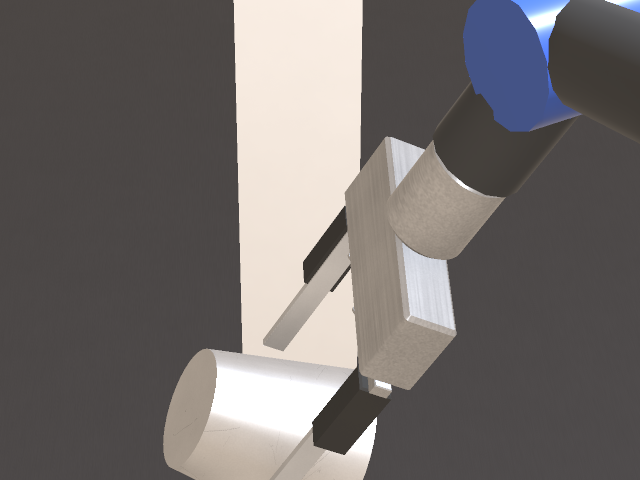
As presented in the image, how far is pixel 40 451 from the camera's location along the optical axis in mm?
2491

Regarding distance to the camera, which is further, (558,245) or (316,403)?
(558,245)

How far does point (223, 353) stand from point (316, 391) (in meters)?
0.05

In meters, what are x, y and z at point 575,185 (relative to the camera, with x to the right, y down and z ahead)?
(0.406, -0.087, 3.052)

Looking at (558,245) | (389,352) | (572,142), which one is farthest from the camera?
(572,142)

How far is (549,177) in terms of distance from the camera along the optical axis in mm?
3072

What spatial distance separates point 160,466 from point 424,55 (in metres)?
1.21

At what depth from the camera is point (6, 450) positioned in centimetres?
249.2

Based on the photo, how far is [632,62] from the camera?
2.219ft

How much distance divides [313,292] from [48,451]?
160.5 cm

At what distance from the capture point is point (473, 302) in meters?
2.78

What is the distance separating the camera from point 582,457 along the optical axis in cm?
248.2

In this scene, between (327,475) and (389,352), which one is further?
(327,475)

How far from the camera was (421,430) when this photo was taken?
2.53 metres

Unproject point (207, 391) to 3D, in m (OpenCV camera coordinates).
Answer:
(-0.054, 0.072, 0.919)

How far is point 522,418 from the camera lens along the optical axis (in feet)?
8.37

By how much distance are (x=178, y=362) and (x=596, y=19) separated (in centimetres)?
196.9

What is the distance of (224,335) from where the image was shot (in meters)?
2.71

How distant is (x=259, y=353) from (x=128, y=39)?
6.414 ft

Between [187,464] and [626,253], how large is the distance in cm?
203.9

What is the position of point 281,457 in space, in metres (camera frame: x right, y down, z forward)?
(-0.018, 0.104, 0.915)

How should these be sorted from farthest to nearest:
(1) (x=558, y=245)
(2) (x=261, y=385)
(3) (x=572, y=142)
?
1. (3) (x=572, y=142)
2. (1) (x=558, y=245)
3. (2) (x=261, y=385)

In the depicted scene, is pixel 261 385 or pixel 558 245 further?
pixel 558 245
